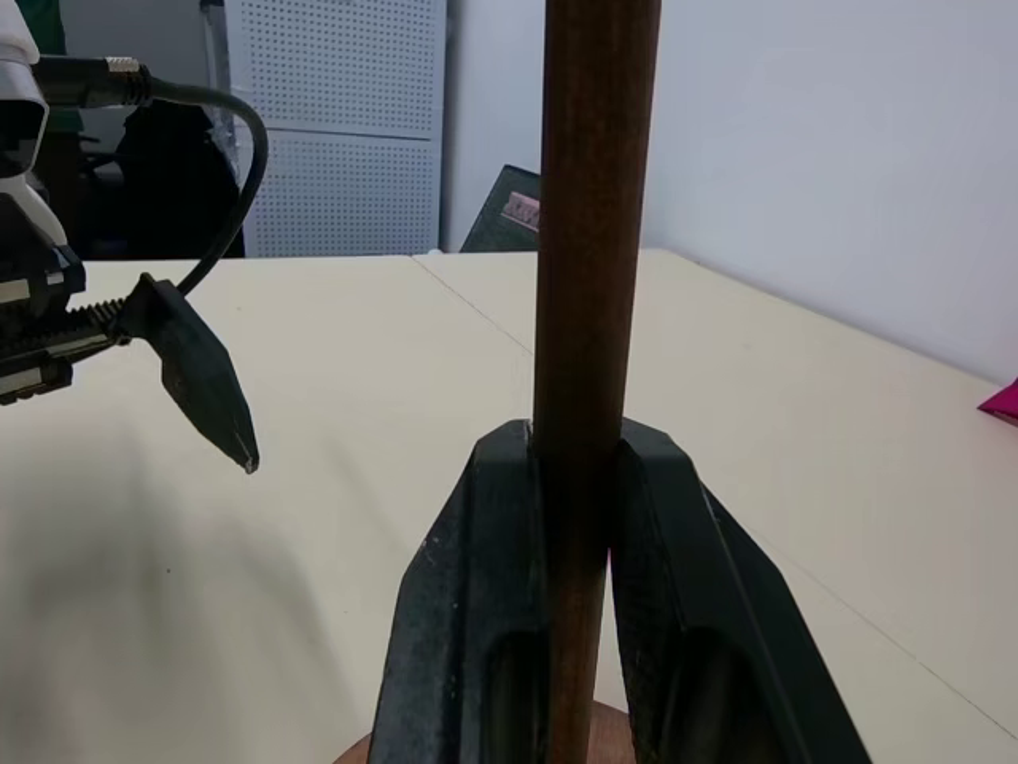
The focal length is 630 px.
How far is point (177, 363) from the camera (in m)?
0.189
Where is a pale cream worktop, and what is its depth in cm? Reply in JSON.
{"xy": [318, 478], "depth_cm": 31.0}
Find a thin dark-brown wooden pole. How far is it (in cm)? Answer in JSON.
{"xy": [592, 239], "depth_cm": 7.2}
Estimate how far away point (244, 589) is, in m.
0.242
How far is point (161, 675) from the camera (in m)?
0.206
